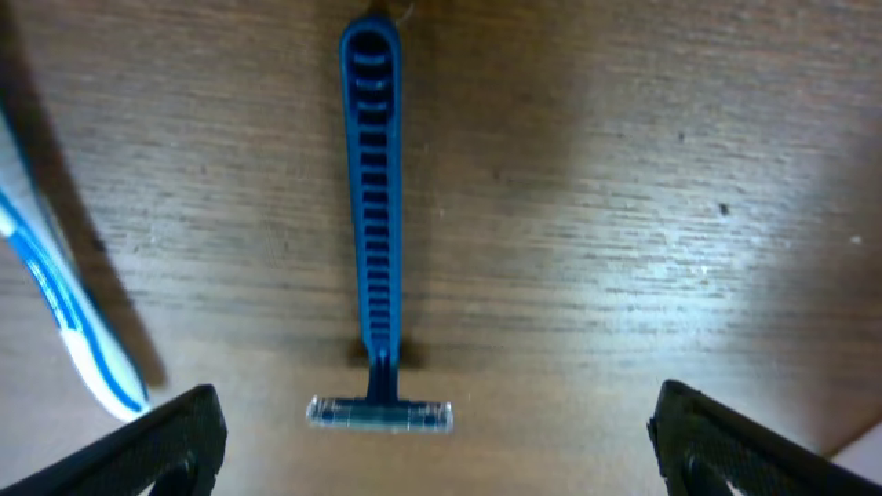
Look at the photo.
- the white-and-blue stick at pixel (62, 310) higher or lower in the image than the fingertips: higher
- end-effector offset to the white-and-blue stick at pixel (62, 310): left: 3.9 in, up: 0.3 in and forward: 1.0 in
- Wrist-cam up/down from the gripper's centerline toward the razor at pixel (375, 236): up
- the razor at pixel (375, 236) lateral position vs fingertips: left: 0.6 in
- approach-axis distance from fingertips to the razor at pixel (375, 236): 0.9 in
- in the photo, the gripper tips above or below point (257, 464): above
